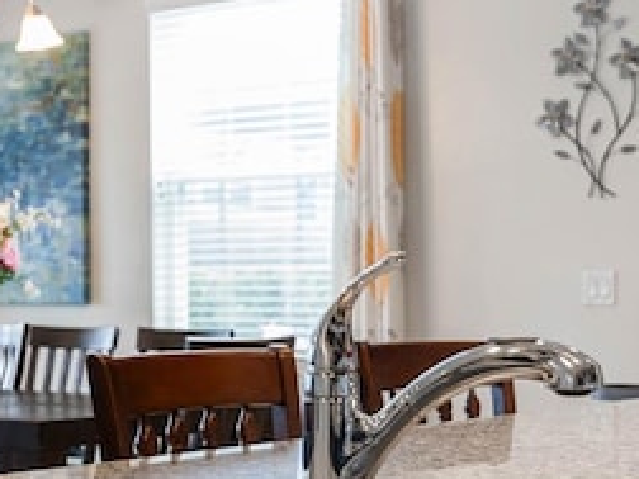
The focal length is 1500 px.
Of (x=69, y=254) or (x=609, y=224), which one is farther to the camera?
(x=69, y=254)

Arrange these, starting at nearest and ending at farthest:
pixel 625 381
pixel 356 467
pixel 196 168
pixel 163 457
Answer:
pixel 356 467, pixel 163 457, pixel 625 381, pixel 196 168

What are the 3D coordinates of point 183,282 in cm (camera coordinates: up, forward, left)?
(-18, 638, 57)

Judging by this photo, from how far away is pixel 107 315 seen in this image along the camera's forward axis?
6.61m

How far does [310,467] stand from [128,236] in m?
5.36

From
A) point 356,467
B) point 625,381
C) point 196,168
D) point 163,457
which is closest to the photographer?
point 356,467

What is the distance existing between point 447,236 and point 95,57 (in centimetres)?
200

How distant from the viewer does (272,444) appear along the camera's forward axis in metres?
1.95

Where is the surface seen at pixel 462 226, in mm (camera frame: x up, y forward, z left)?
(47, 5533, -529)

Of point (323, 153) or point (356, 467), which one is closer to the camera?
point (356, 467)

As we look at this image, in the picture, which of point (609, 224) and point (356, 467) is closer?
point (356, 467)

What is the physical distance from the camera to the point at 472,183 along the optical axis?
5508mm

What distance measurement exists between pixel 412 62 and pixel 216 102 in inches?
39.5

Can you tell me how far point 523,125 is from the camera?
537 cm

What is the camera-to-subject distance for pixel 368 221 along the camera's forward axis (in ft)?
18.3

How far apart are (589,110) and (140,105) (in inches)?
85.7

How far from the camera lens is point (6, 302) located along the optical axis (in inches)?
274

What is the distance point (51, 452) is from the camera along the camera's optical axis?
3.74 metres

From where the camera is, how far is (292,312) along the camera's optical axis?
6.00 meters

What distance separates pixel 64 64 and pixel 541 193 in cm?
247

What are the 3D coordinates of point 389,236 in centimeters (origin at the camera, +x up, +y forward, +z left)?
(1, 554, -26)

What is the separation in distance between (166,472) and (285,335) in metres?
3.76

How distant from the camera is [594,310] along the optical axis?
17.0 ft
